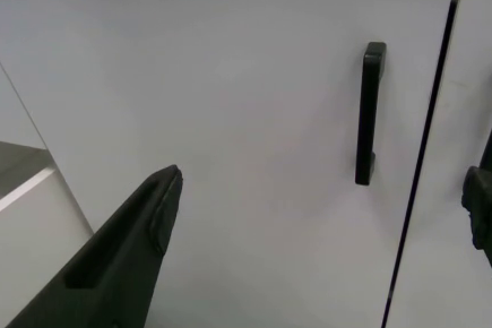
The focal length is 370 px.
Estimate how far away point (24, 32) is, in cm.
30.7
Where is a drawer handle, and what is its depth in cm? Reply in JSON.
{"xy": [374, 55], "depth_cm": 21.5}
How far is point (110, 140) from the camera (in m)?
0.361
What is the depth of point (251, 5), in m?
0.236
